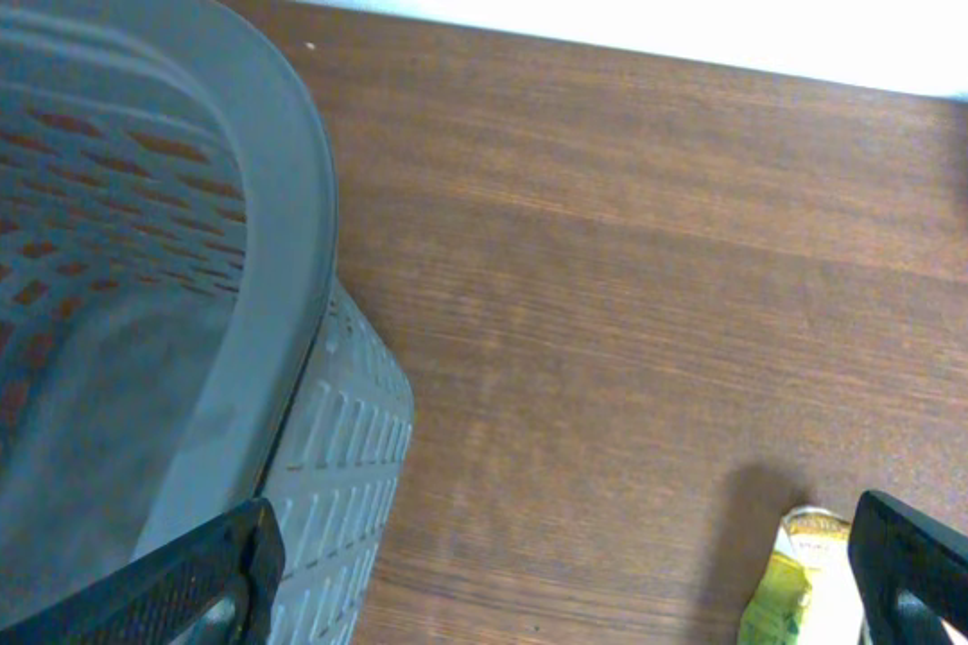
### Give the along-axis distance from the fingertip plane to the grey basket at (156, 269).
approx. 10.4 inches

### Can you see if the grey basket at (156, 269) is left of the fingertips?
yes

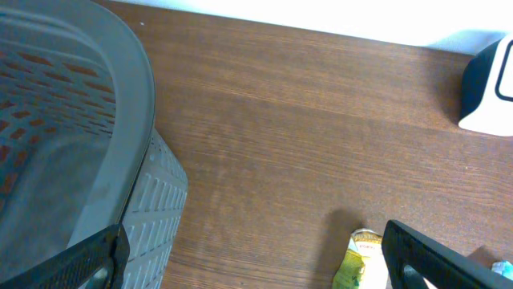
### Give the along-axis distance from the fingertip plane to the basket at (137, 95).
approx. 2.4 inches

### Can you see if the basket at (137, 95) is left of the fingertips?
yes

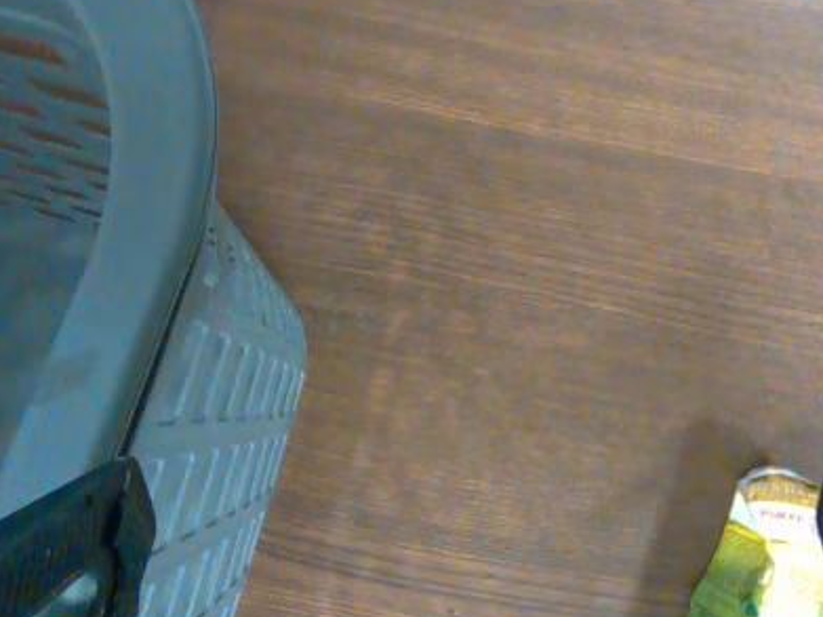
### Give the along-axis distance from the fingertip plane to the grey basket at (26, 293).
approx. 10.2 inches

### Can you see if the grey basket at (26, 293) is left of the fingertips?
yes

